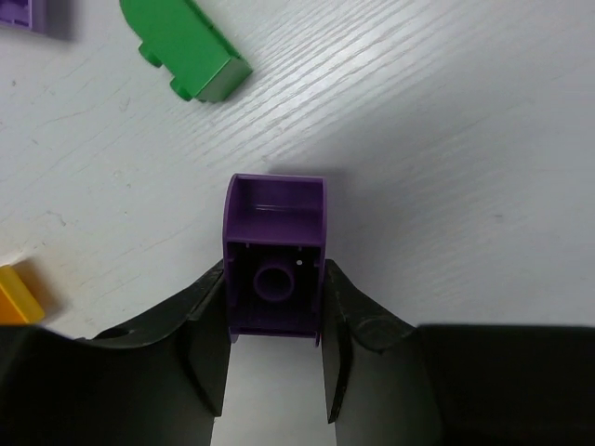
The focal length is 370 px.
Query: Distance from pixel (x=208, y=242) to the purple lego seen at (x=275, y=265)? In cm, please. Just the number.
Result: 6.1
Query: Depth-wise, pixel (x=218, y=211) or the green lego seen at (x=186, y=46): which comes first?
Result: green lego seen at (x=186, y=46)
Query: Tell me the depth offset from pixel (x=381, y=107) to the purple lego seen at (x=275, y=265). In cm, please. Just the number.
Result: -2.2
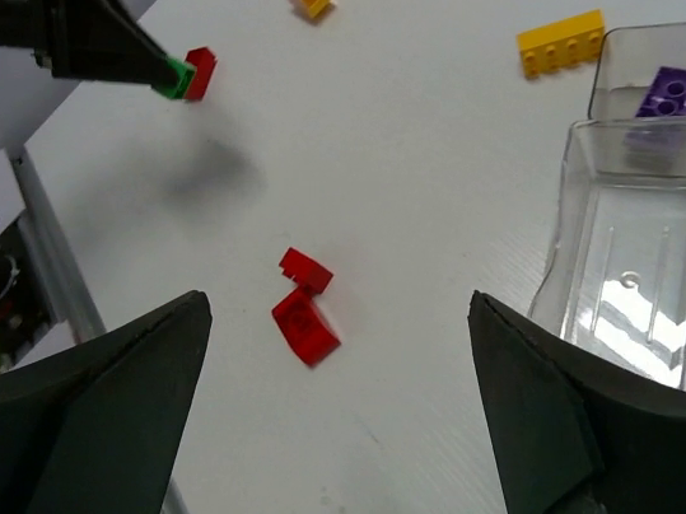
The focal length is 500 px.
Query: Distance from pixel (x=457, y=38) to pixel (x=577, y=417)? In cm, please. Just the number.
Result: 45.9
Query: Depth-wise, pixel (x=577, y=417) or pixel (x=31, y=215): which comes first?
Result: pixel (x=577, y=417)
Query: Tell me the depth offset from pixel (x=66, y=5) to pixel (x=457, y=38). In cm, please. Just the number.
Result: 9.2
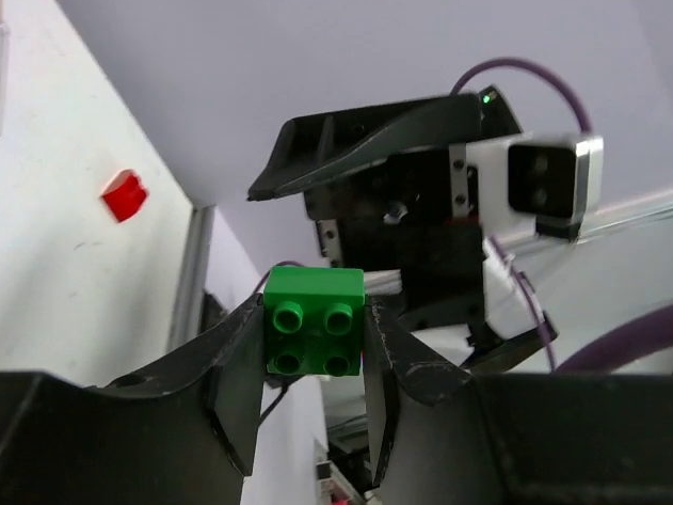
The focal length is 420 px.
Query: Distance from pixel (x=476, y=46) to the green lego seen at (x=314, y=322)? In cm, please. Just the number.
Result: 57.0
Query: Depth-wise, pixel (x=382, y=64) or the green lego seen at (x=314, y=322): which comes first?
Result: green lego seen at (x=314, y=322)
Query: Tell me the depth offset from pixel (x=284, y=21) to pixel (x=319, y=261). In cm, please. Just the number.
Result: 30.3
